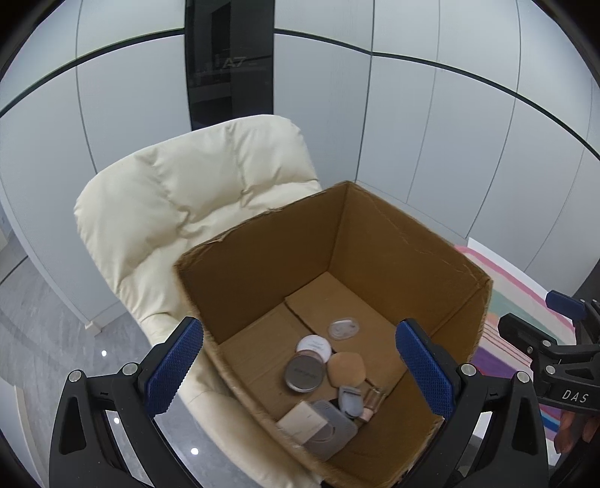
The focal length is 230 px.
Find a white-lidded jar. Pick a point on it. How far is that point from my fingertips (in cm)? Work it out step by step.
Where the fingertips would meet: pixel (298, 313), depth ≈ 13.1 cm
White-lidded jar: pixel (314, 347), depth ≈ 35.3 cm
Ahead = object depth - fingertip depth = 35.3 - 13.1 = 22.2 cm
Right of the fingertips ≈ 2.6 cm
Down from the fingertips ≈ 11.8 cm
Distance = √(ahead² + right² + down²) = √(22.2² + 2.6² + 11.8²) = 25.3 cm
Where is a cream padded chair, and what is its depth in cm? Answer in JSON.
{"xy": [180, 195], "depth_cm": 36.7}
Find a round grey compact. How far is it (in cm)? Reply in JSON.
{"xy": [305, 374], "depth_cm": 28.0}
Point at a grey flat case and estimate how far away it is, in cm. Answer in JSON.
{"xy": [330, 428], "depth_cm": 24.6}
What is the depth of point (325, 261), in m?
0.463
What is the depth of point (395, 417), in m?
0.204
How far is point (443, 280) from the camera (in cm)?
29.3
